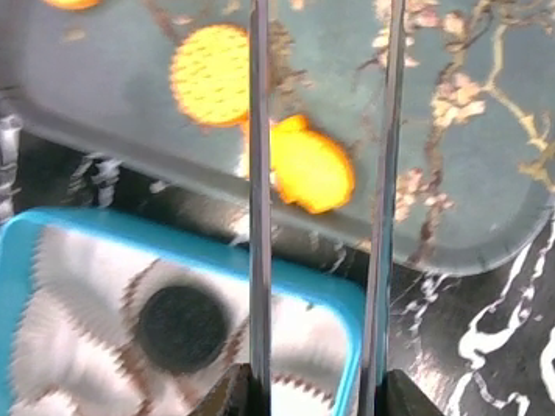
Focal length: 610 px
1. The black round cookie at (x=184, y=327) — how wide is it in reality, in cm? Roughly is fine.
5
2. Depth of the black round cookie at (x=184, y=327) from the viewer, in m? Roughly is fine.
0.31
